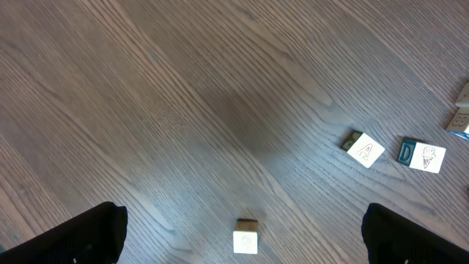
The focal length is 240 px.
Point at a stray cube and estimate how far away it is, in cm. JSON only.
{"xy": [245, 233], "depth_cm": 30.1}
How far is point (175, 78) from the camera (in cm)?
32.5
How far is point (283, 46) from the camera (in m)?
0.300
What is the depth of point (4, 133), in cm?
37.7
